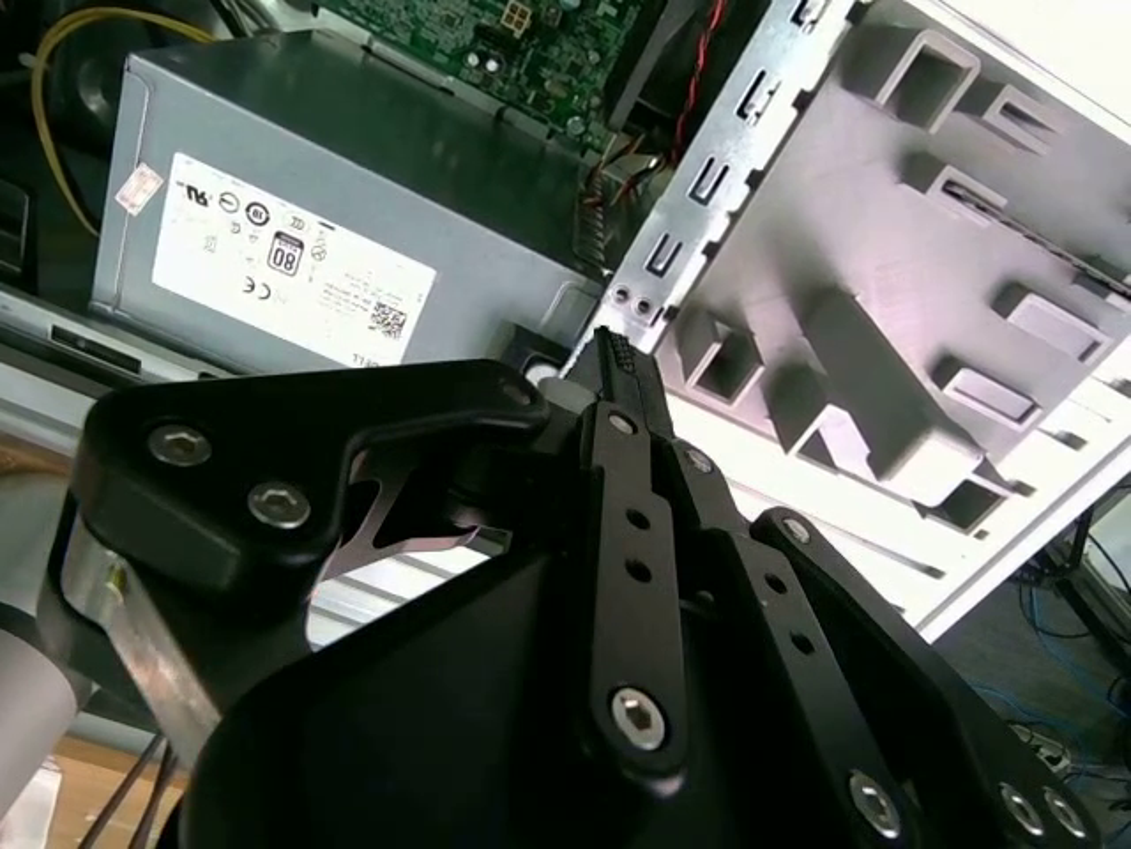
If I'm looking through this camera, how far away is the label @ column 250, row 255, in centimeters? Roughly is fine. In camera coordinates, the label @ column 250, row 255 has a depth of 21 cm.
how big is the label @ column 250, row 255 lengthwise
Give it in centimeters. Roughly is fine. The length of the label @ column 250, row 255 is about 8 cm.
